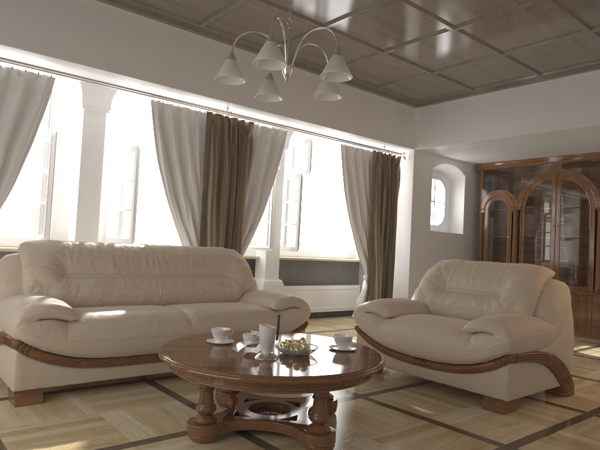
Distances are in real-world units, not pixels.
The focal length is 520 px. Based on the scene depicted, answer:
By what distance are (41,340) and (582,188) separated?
635 centimetres

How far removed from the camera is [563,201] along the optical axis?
266 inches

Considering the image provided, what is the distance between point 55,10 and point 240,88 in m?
1.73

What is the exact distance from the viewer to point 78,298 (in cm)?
347

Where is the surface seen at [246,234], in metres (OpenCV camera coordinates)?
(-0.55, 0.10, 5.42)

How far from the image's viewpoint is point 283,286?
20.0 ft

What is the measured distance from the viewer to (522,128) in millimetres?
5758

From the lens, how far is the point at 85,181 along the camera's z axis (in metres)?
4.69

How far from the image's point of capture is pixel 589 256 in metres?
6.48

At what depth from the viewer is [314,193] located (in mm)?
7097

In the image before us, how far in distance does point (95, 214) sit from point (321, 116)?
2617 mm

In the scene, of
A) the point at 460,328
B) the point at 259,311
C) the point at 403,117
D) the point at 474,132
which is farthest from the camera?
the point at 403,117

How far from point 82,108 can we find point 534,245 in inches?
228

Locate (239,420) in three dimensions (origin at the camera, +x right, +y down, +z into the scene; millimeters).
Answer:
(-294, 949, 2522)

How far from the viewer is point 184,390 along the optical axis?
10.7 ft

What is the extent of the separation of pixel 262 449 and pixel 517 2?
12.1 feet

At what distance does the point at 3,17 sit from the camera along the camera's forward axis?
3.80 metres

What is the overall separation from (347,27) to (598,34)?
2153 millimetres

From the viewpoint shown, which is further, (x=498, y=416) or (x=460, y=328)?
(x=460, y=328)

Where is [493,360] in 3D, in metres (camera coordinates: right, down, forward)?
(1.18, 0.82, 3.17)

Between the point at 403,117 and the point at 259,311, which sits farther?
the point at 403,117

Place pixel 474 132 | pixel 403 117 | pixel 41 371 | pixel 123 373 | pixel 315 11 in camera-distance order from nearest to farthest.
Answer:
pixel 41 371 < pixel 123 373 < pixel 315 11 < pixel 474 132 < pixel 403 117

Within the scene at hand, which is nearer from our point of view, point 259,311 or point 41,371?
point 41,371
